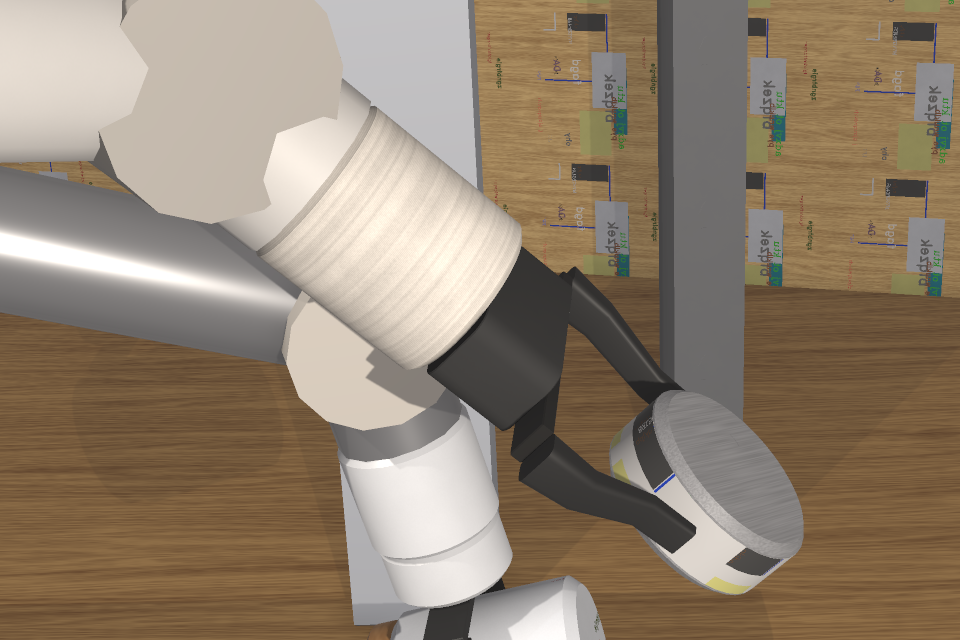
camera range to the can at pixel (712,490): 752 millimeters.
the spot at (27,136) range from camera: 632 millimeters.
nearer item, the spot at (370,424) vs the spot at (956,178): The spot at (370,424).
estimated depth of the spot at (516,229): 740 millimeters.
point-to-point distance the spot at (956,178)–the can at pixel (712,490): 2787 millimeters.
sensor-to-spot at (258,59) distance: 679 millimeters.
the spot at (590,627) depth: 1058 millimeters.
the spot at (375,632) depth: 1067 millimeters.
